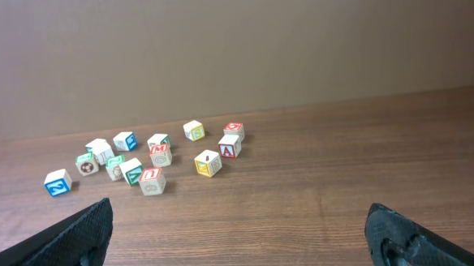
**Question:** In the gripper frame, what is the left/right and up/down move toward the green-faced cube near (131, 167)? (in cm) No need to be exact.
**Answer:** It's 18 cm left and 18 cm down in the gripper's frame.

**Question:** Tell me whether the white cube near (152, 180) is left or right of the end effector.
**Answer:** Going by the photo, left.

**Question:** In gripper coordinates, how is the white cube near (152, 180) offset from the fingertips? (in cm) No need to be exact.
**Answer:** In the tool frame, the offset from the fingertips to the white cube near (152, 180) is 13 cm left, 18 cm down and 25 cm forward.

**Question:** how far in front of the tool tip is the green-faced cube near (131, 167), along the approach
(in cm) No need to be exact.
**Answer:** 29 cm more.

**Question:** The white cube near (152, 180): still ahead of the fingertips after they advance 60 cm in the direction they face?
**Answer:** no

